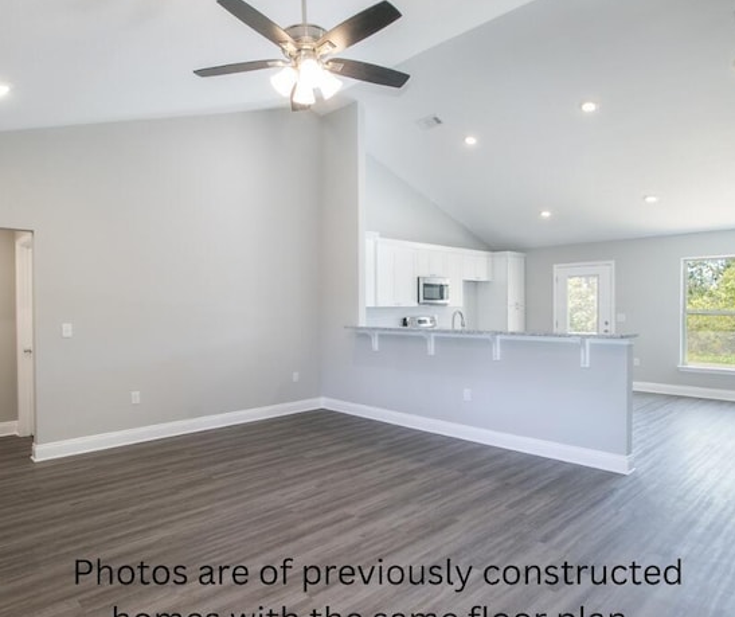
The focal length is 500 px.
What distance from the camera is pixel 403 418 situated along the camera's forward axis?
5.62 metres

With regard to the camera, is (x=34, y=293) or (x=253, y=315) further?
(x=253, y=315)

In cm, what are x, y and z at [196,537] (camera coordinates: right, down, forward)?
(-102, 136, 296)

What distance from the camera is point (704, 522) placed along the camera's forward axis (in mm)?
3121

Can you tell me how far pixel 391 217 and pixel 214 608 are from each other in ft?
20.3

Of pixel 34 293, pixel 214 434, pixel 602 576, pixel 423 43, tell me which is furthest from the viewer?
pixel 214 434

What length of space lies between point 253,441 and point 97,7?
12.4ft

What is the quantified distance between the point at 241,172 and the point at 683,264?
6.49 m

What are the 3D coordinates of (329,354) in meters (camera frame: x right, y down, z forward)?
(-0.48, 0.59, 6.46)

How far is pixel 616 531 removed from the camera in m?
2.99

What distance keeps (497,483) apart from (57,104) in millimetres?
4281

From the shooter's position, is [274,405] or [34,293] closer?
[34,293]

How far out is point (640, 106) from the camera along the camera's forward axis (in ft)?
16.3

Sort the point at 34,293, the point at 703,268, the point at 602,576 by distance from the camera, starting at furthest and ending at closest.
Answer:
the point at 703,268 → the point at 34,293 → the point at 602,576

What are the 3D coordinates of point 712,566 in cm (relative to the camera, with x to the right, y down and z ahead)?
(180, 134, 260)

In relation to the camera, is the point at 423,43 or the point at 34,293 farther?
the point at 34,293

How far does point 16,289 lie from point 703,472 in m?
6.74

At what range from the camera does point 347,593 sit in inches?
92.7

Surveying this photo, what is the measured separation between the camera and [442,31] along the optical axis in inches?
136

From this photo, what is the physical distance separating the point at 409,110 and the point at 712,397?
5840 mm

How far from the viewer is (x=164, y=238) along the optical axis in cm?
525

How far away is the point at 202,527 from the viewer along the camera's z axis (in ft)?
10.1

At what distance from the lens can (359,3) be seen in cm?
298
